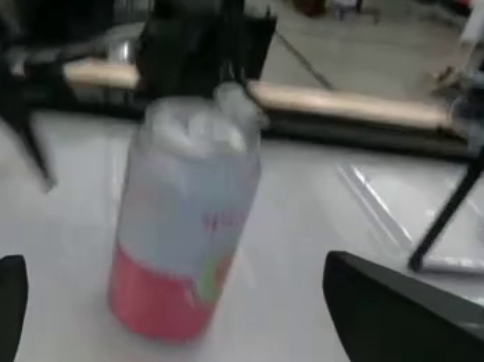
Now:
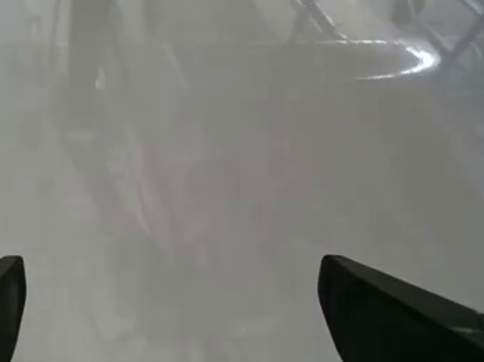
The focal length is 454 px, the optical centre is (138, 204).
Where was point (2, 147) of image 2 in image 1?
out of view
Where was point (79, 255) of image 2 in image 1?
out of view
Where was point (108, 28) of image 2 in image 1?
[168, 355]
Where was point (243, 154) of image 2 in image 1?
out of view
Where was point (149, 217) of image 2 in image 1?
out of view
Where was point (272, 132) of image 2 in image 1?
out of view
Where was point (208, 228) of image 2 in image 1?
out of view
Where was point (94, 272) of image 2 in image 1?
out of view
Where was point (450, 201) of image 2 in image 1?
out of view
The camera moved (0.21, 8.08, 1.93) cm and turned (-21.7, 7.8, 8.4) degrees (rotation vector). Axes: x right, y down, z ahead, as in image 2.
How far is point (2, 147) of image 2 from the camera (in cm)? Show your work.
In image 1: out of view, so can't triangulate
Estimated depth ≈ 19.1 cm
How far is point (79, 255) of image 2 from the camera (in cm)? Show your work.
In image 1: out of view, so can't triangulate
Estimated depth ≈ 16.6 cm
